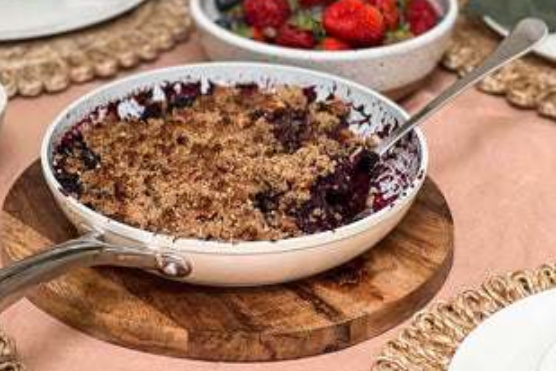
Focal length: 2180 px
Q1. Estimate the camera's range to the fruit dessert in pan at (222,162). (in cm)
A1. 134.0 cm

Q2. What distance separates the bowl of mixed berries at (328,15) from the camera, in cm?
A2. 150.1 cm

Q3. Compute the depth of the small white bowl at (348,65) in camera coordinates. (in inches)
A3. 58.0 in

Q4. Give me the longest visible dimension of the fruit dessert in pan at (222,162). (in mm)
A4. 200 mm

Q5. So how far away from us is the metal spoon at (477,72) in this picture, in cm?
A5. 147.6 cm

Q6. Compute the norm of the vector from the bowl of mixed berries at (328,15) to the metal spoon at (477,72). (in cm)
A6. 11.0 cm

